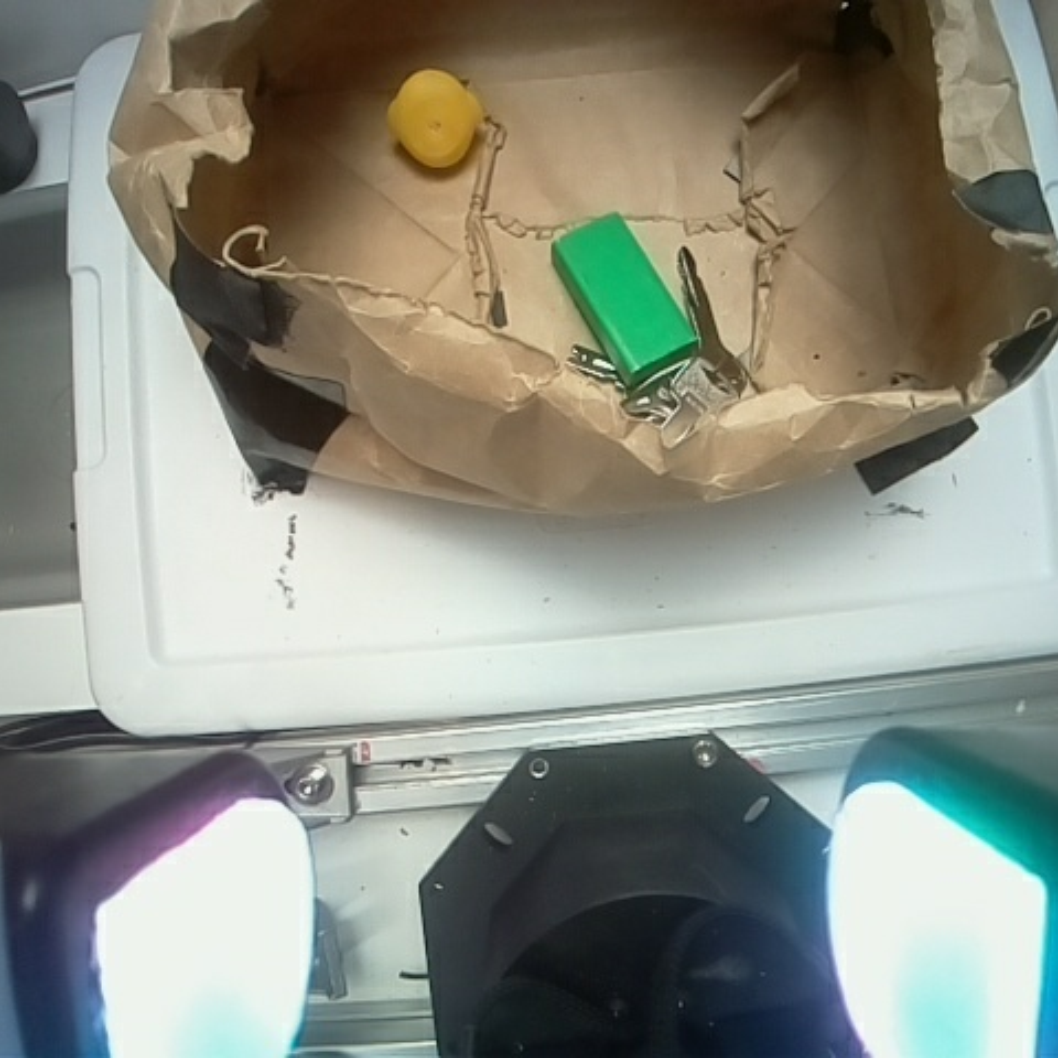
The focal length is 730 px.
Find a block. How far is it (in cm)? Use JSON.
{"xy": [627, 307], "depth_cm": 26.7}
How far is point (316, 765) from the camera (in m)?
0.28
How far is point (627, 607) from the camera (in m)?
0.28
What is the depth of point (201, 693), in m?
0.28
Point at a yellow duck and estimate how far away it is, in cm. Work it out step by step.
Position in the image: (433, 117)
Edges: (412, 160), (459, 80)
Apparent size = sqrt((459 - 412)^2 + (160 - 80)^2) = 93 px
Physical size ≈ 3.4 cm
Distance from the camera = focal length * physical size / apparent size = 730 * 3.4 / 93 = 26.7 cm
